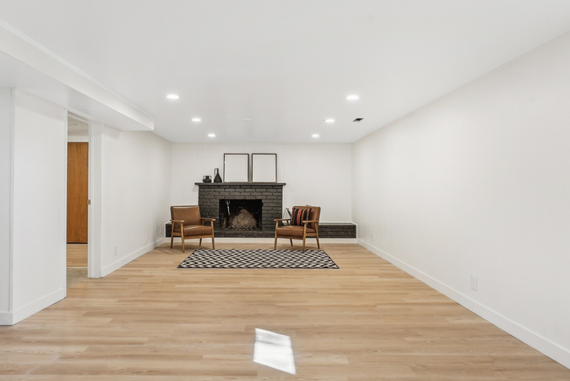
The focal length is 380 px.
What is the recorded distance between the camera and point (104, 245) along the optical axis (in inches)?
200

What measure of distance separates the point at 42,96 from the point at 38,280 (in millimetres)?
1799

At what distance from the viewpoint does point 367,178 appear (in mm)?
7591

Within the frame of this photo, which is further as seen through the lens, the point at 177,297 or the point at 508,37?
the point at 177,297

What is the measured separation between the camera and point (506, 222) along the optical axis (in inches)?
130

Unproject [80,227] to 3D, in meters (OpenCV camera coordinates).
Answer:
(-4.22, 0.76, 7.61)

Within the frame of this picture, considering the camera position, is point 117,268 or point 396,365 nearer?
point 396,365

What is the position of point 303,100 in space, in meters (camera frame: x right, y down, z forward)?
(0.21, -1.07, 4.54)

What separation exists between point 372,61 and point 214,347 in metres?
2.57

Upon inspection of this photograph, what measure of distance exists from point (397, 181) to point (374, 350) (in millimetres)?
3537

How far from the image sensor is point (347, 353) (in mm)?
2814

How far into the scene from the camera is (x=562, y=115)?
8.96 ft

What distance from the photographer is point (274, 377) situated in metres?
2.43

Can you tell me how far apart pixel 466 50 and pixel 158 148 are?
5.96 m

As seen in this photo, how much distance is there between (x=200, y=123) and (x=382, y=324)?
4044mm

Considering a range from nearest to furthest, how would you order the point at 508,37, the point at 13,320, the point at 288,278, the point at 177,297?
1. the point at 508,37
2. the point at 13,320
3. the point at 177,297
4. the point at 288,278

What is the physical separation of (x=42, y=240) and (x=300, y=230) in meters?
4.58

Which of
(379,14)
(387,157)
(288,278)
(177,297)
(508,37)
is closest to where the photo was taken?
(379,14)

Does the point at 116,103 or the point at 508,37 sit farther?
the point at 116,103

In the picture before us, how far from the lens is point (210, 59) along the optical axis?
303 centimetres

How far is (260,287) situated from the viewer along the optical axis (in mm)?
4641

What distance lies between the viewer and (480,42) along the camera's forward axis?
9.21 feet

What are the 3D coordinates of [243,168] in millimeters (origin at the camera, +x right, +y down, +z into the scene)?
(-973, -501, 8663)
